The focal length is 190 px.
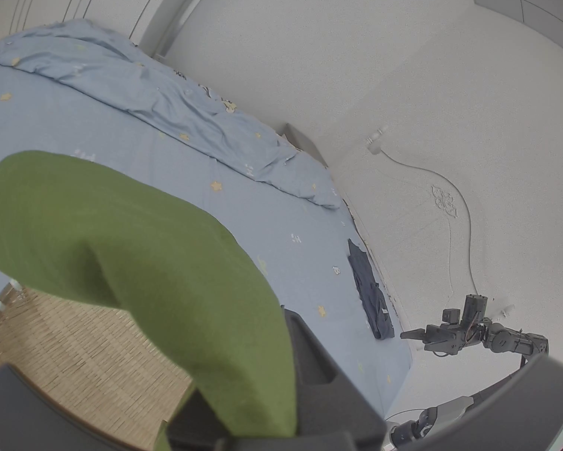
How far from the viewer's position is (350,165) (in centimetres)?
142.5

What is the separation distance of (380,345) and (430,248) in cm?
62.3

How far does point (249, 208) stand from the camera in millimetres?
554

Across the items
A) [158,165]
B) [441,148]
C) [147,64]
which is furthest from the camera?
[441,148]

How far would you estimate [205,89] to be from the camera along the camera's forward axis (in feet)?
2.491

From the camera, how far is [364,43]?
1.099 meters

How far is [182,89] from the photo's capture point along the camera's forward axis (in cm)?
48.9

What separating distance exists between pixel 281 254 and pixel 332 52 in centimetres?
159.5

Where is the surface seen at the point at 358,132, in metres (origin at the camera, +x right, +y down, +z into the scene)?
(0.654, -0.763, 1.453)

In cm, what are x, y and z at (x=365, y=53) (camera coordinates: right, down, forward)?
(72.0, -140.5, 117.5)

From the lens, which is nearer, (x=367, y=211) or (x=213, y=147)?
(x=213, y=147)

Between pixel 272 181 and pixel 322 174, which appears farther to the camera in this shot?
pixel 322 174

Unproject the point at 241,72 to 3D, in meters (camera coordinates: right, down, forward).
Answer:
(-0.291, -1.128, 1.160)

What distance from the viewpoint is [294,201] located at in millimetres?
796

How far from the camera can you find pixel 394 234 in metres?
1.100

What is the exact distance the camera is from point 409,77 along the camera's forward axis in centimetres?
118.4

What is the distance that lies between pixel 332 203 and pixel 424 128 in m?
0.897

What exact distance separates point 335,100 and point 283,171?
1.274 metres

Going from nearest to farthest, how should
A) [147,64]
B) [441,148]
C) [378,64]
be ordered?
[147,64] < [441,148] < [378,64]

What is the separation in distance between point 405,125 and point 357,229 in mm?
854

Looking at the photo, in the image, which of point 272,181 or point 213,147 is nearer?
point 213,147

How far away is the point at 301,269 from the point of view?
57.4 cm

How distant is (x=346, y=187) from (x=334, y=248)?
2.457 ft
